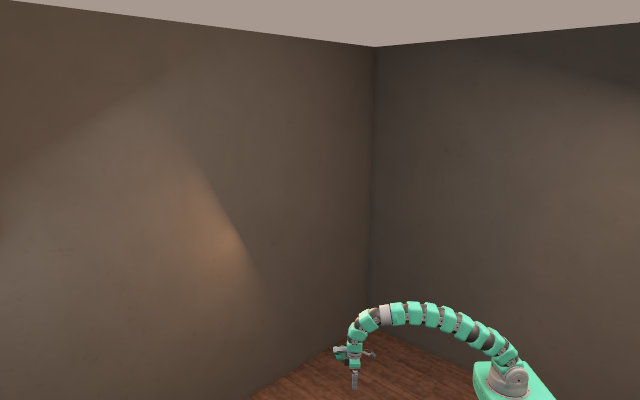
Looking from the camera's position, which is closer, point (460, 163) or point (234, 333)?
point (234, 333)

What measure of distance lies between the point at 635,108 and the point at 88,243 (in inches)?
126.44

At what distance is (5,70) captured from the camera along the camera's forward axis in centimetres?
187.0

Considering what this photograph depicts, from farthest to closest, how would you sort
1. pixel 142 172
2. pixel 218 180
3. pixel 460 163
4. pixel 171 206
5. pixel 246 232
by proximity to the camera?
1. pixel 460 163
2. pixel 246 232
3. pixel 218 180
4. pixel 171 206
5. pixel 142 172

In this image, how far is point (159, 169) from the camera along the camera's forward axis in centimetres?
246.1

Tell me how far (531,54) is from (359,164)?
1587mm

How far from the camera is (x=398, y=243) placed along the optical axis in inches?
152.93

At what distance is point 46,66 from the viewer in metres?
1.978

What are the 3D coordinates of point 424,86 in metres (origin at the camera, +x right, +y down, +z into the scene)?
(0.849, -0.922, 3.426)

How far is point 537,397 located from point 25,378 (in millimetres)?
2455

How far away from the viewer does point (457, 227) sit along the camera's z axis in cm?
344.4

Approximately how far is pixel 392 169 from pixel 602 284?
178.0 centimetres

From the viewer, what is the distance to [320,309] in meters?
3.760

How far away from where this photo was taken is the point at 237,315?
307.6 centimetres

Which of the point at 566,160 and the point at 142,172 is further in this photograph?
the point at 566,160

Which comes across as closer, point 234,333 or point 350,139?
point 234,333

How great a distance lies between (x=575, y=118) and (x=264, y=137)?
2.061 metres

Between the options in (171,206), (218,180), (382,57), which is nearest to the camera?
(171,206)

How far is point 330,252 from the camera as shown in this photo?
3.726m

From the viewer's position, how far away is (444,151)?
11.172 feet

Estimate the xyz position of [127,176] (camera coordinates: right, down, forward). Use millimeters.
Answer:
(-1065, -130, 2334)

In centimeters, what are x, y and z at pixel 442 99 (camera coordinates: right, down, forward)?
(96.9, -79.5, 333.9)

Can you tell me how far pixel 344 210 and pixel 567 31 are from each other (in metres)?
2.090
